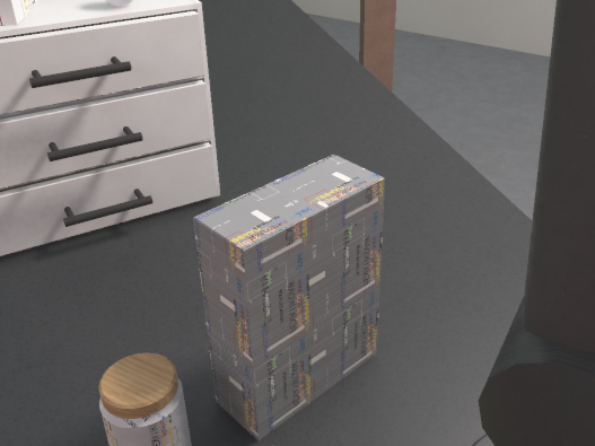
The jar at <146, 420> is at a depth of 539 millimeters.
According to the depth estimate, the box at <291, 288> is 564 millimeters from the camera.
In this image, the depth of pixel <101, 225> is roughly 907 millimeters.
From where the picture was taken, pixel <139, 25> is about 804 millimeters away.
